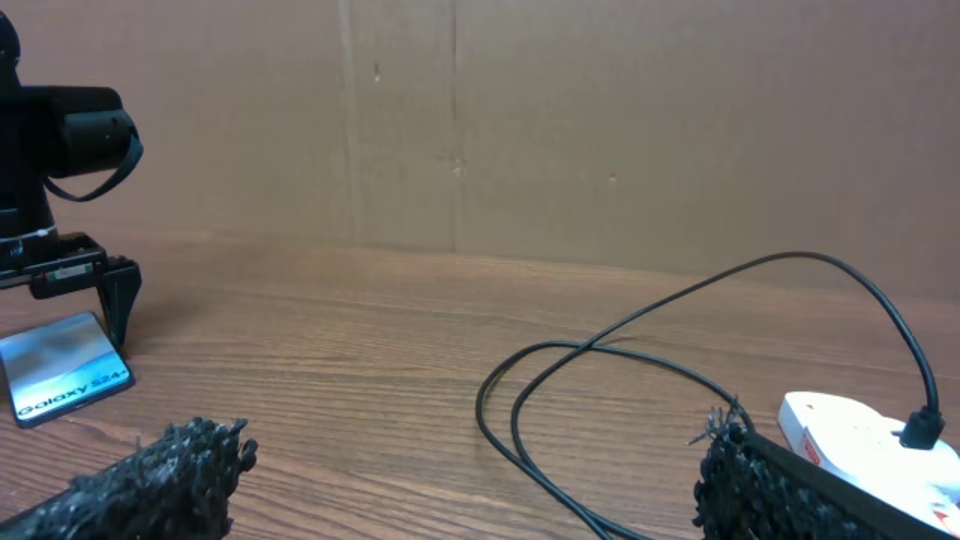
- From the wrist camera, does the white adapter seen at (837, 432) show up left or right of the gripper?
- Going by the photo, right.
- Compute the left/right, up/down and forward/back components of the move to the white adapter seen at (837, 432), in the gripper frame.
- Shift 21.5 centimeters to the right, 13.8 centimeters down and 15.1 centimeters forward.
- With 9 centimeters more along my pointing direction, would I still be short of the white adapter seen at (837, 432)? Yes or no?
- yes
